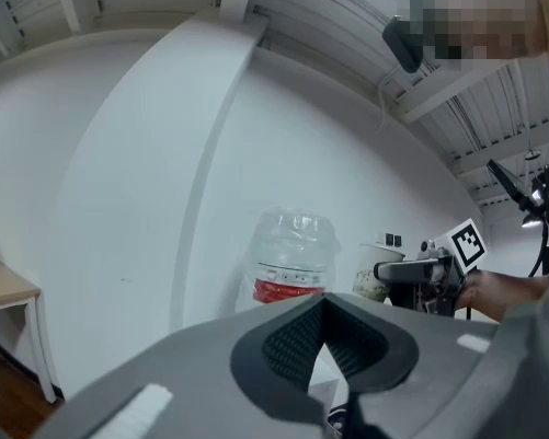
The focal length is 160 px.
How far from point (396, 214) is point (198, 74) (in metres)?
1.654

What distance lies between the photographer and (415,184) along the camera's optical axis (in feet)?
4.648

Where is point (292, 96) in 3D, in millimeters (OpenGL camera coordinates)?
(121, 903, -1036)

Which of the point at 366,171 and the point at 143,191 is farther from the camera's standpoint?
the point at 366,171

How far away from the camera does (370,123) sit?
129.8cm

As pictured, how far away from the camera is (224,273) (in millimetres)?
746

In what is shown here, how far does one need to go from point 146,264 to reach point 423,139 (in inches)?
115.43

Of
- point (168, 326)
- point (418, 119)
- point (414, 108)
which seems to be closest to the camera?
point (168, 326)

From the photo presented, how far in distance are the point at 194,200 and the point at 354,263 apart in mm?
996

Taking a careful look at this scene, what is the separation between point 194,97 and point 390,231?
1532 mm

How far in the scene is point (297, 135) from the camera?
0.994m

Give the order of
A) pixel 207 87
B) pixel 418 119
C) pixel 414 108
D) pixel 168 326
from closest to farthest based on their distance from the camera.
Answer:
pixel 168 326, pixel 207 87, pixel 414 108, pixel 418 119

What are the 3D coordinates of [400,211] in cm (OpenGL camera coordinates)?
(112.4, 6.4, -125.1)

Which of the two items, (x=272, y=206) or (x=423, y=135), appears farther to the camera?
(x=423, y=135)

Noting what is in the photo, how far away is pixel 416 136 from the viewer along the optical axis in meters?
1.533

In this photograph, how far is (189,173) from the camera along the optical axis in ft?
1.618

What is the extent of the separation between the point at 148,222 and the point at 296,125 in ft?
3.305

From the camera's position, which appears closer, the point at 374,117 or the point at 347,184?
the point at 347,184

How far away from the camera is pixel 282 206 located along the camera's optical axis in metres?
0.892

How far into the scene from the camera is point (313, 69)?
1.083 meters

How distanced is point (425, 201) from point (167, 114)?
2319 mm

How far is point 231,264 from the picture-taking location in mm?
765

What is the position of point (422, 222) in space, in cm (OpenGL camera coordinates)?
(154.6, -4.4, -136.9)
